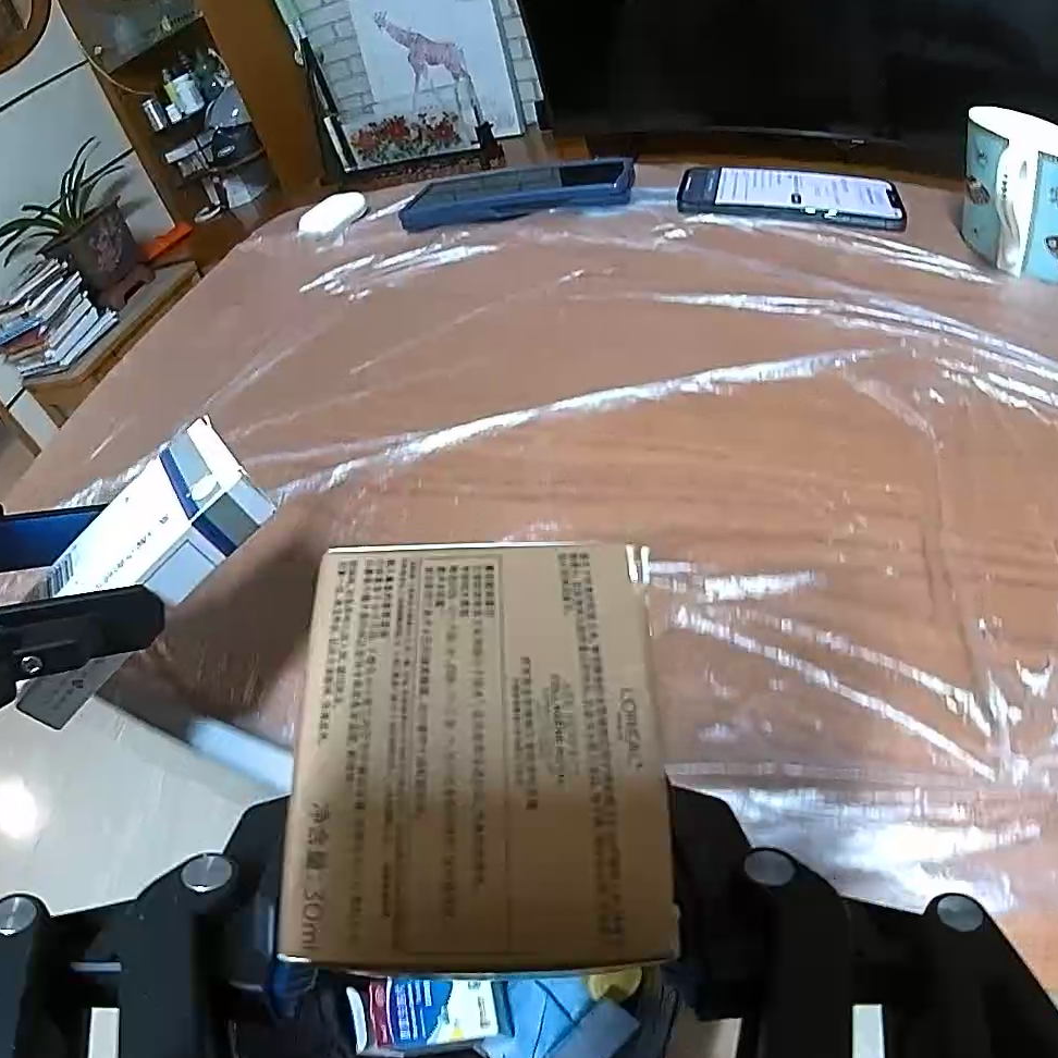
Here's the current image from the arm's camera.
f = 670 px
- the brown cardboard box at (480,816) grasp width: 44 millimetres
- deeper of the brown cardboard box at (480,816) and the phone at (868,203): the phone
